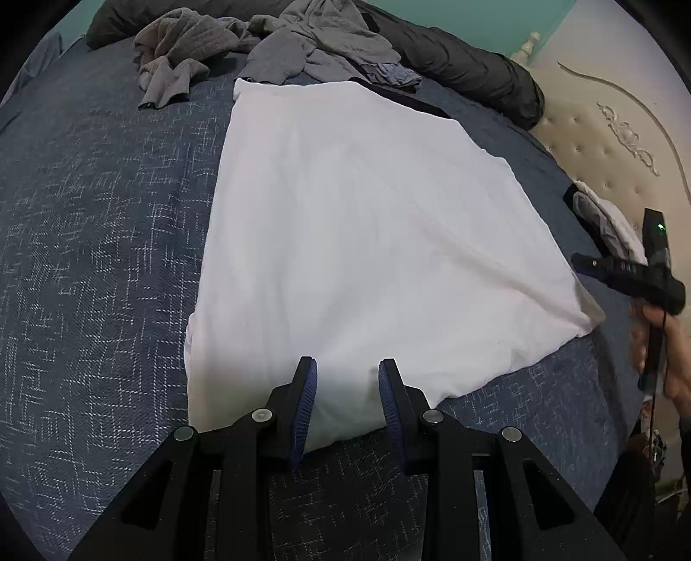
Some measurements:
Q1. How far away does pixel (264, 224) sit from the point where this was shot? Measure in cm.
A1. 14.1 cm

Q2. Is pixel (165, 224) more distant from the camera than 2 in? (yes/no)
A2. yes

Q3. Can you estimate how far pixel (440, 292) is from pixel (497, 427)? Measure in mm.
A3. 106 mm

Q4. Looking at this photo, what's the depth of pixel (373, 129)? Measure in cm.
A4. 23.5 cm

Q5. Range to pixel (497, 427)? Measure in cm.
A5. 14.7 cm

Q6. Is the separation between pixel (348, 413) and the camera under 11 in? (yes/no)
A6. yes

